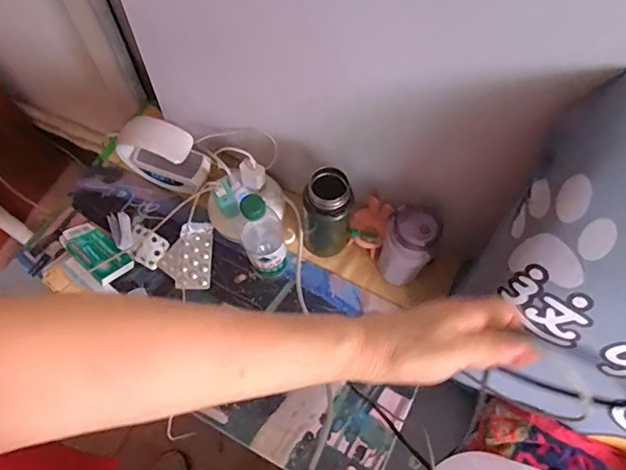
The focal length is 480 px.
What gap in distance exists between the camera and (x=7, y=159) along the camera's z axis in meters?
1.50

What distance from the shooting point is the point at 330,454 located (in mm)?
708

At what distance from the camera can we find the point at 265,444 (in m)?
0.71

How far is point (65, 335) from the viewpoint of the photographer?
0.801 ft

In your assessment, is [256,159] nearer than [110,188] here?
Yes

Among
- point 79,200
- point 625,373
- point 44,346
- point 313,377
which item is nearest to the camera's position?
point 44,346

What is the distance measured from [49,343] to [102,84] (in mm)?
1288

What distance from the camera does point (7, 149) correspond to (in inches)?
58.58

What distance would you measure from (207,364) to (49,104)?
1373mm

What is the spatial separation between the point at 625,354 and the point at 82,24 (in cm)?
135.3

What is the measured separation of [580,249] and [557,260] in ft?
0.09

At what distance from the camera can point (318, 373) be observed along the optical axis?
1.027 ft

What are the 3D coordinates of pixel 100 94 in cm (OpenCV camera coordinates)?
(-60.5, -40.1, 136.7)

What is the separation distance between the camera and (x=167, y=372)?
10.69 inches

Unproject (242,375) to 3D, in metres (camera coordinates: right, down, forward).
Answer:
(-0.043, 0.085, 0.291)

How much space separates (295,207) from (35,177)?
3.909 feet

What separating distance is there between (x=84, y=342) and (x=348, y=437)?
1.826ft

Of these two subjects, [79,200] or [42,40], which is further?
[42,40]

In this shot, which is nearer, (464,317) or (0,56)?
(464,317)

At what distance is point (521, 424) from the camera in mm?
717

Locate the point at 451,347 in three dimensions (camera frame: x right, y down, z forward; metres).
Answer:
(0.091, 0.074, 0.316)

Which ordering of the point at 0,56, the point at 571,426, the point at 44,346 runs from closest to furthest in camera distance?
the point at 44,346
the point at 571,426
the point at 0,56

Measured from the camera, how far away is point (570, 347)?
0.54 meters
